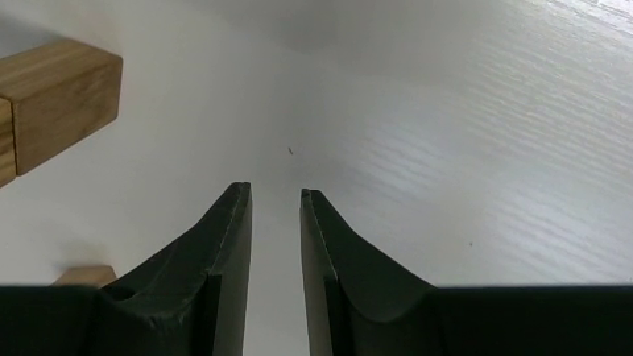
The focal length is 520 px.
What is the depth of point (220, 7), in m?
0.195
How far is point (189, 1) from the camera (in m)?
0.198
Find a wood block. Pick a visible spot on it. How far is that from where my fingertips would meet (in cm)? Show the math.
Where the fingertips would meet: at (271, 198), depth ≈ 14.9 cm
Wood block: at (58, 86), depth ≈ 18.2 cm
Ahead = object depth − fingertip depth = 18.2 − 14.9 = 3.3 cm
Right of the fingertips ≈ -7.6 cm
Down from the fingertips ≈ -3.4 cm
Total distance = √(ahead² + right² + down²) = √(3.3² + (-7.6)² + (-3.4)²) = 9.0 cm
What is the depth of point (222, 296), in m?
0.074
